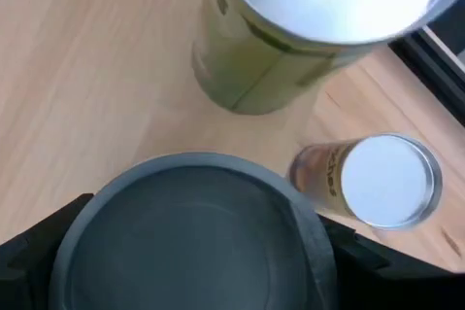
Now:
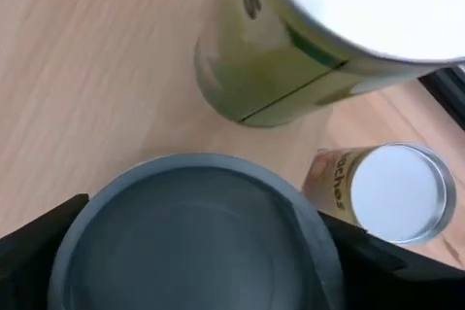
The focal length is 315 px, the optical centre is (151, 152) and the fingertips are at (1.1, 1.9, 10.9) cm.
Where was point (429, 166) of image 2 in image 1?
[417, 154]
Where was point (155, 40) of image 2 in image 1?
[158, 38]
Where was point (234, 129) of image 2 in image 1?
[227, 117]
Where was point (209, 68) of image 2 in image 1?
[202, 62]
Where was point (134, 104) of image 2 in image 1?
[138, 96]
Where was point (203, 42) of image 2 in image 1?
[198, 38]
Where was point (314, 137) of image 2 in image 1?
[301, 123]
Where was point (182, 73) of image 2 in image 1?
[182, 66]
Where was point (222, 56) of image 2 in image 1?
[209, 50]
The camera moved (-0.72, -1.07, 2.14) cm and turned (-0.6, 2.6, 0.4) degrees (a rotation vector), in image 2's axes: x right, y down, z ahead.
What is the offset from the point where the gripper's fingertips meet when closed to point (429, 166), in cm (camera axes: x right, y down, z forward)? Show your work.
Same point in image 1: (417, 154)
Lens distortion: small
Without the rotation = (417, 154) rotated by (0.6, -2.6, -0.4) degrees = (393, 149)
Parallax in x = 393 − 429 = -36 px
Pixels from centre = 393 − 151 = 242 px
Depth = (focal length × move right − pixels from centre × move ahead) / parallax = (315 × (-0.72) − 242 × 2.14) / (-36) = (-226.8 − 517.88) / (-36) = -744.68 / (-36) = 20.7 cm
Right of the camera ≈ 18.5 cm
Down from the camera ≈ 1.0 cm
From the fingertips = (right, down, depth) − fingertips = (18.5, 1.0, 20.7) − (1.1, 1.9, 10.9) = (17.4, -0.9, 9.8) cm
Between the fingers? no
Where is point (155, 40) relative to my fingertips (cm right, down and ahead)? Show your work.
Same point in image 1: (158, 38)
Lens distortion: small, but the point shifts too little to triangulate reliably
Estimated depth ≈ 16.1 cm
Right of the camera = (x − centre x) × depth / focal length = (155 − 151) × 16.1 / 315 = 0.2 cm
Down from the camera = (y − centre y) × depth / focal length = (40 − 152) × 16.1 / 315 = -5.7 cm
From the fingertips = (right, down, depth) − fingertips = (0.2, -5.7, 16.1) − (1.1, 1.9, 10.9) = (-0.9, -7.6, 5.2) cm
Between the fingers? no
